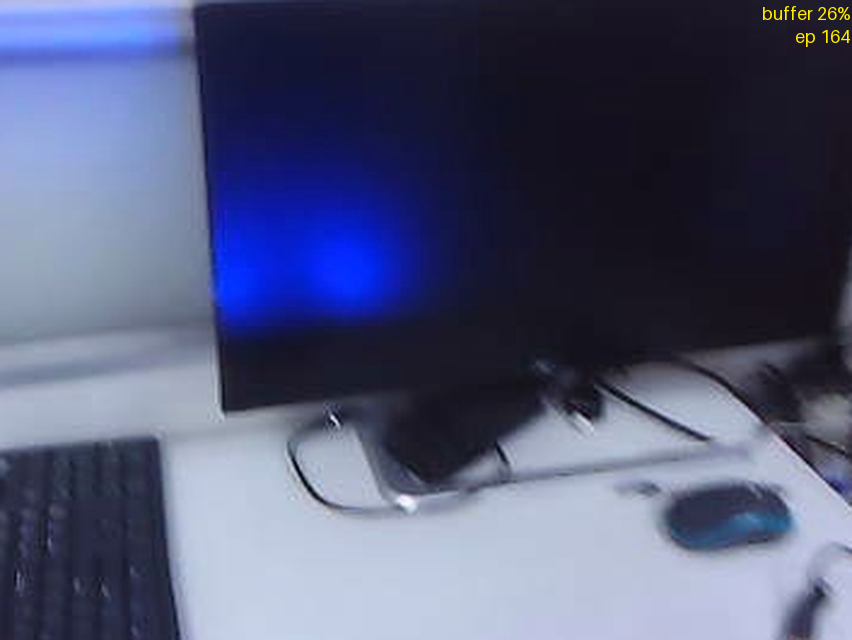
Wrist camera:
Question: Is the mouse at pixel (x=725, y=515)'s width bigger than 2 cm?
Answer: Yes

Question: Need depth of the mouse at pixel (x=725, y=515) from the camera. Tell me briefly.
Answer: Around 84.3 cm.

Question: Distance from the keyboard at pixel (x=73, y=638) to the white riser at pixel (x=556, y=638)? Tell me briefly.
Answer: Just about 32.7 cm.

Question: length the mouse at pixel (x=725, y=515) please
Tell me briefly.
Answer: 9.7 cm or so.

